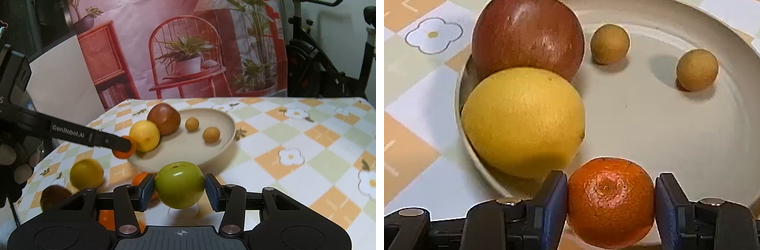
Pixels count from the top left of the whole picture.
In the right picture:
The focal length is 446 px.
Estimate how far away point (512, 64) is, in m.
0.234
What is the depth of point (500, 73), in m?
0.214
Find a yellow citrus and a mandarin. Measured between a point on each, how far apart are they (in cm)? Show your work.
Yellow citrus: at (522, 122), depth: about 20.4 cm
Mandarin: at (611, 201), depth: about 14.7 cm
Gap across the image: about 4.6 cm
Depth gap = 20.4 - 14.7 = 5.7 cm
Straight-line distance = sqrt(gap across the image^2 + depth gap^2) = sqrt(4.6^2 + 5.7^2) = 7.3 cm
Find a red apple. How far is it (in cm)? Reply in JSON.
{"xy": [527, 31], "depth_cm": 23.5}
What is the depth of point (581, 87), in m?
0.279
